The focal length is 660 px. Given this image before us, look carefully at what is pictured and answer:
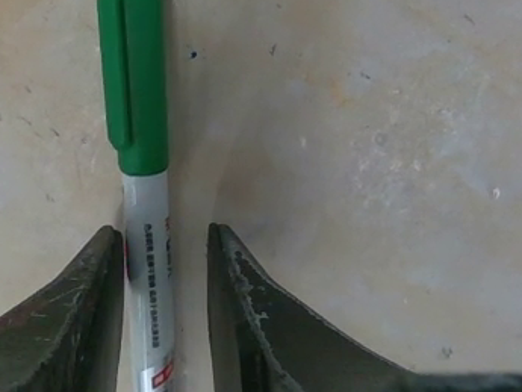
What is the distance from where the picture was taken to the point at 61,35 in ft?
0.446

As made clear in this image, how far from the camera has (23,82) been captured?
14.0cm

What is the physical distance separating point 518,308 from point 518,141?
0.039m

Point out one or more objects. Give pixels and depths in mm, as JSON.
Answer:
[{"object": "green cap", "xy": [145, 159], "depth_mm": 138}]

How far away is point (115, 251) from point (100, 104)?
0.112 feet

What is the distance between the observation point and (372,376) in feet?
0.242

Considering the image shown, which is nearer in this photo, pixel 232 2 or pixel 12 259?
pixel 232 2

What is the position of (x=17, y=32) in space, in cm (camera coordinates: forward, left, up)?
(13.6, 5.3, 3.6)

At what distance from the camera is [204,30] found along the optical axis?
0.135 meters

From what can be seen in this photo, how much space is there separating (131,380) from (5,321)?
0.083 m

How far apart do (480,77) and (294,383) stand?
0.092 metres

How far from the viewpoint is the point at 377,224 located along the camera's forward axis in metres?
0.150

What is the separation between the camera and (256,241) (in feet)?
0.500

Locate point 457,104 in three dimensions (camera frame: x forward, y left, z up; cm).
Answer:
(14.0, -4.0, 1.9)

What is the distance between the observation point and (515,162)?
144 millimetres

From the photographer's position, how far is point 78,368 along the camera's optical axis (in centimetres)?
8.1

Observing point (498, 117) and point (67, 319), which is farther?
point (498, 117)
